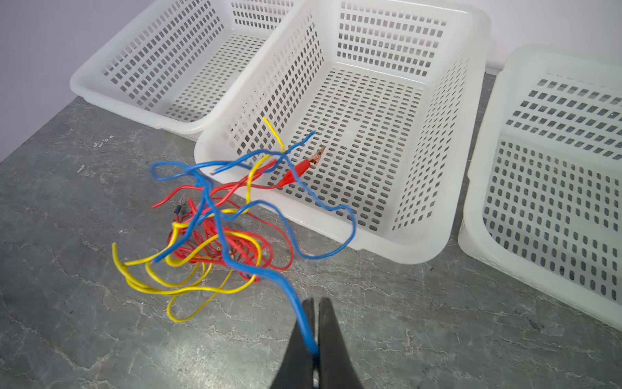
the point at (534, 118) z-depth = 12 inches
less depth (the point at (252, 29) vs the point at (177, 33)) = The point at (177, 33)
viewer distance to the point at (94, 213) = 13 inches
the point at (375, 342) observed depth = 9 inches
